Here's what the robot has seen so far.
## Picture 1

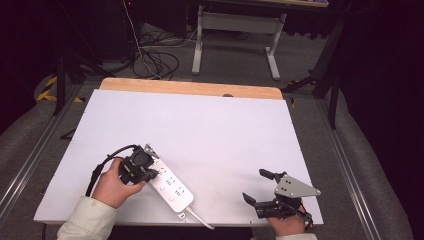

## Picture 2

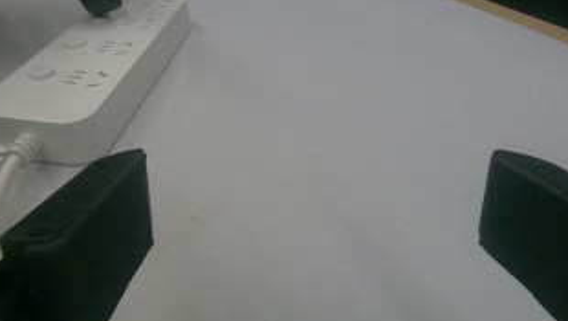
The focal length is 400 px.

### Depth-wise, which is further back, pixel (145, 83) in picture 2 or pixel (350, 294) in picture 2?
pixel (145, 83) in picture 2

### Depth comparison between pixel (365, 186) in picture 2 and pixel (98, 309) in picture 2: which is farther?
pixel (365, 186) in picture 2

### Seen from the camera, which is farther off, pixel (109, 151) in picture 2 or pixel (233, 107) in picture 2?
pixel (233, 107) in picture 2

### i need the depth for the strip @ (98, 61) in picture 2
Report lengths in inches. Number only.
10.0

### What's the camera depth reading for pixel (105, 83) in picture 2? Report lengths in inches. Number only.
9.3

